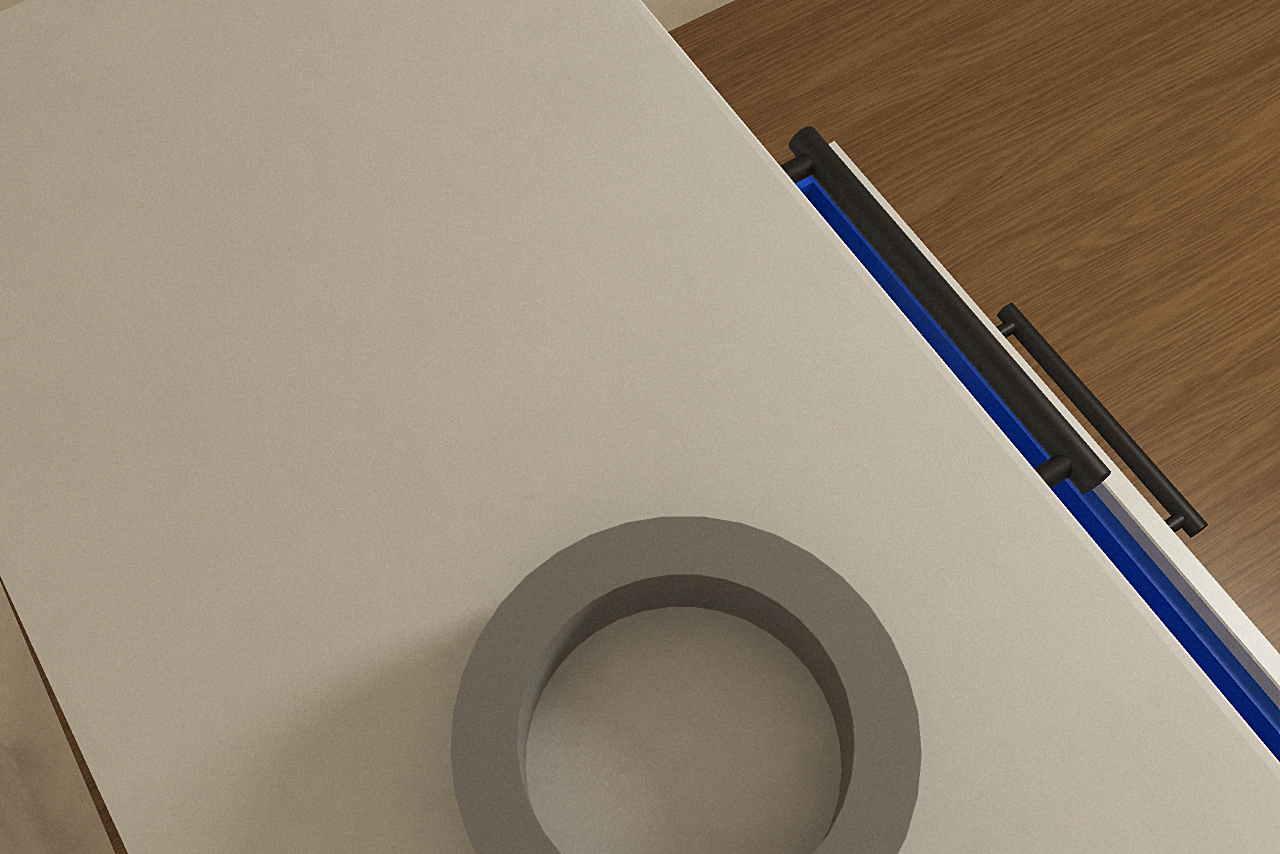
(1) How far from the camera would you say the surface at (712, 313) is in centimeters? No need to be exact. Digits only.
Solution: 39
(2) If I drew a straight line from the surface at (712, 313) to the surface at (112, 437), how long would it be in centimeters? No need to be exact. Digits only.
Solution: 17
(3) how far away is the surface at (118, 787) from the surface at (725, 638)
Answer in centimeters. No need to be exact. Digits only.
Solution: 15
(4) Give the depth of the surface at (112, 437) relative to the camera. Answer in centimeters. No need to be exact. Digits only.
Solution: 37
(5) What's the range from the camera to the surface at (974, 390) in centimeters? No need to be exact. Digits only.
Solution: 73
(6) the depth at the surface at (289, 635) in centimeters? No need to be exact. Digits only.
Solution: 35
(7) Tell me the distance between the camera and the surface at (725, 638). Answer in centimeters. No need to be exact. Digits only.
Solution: 35
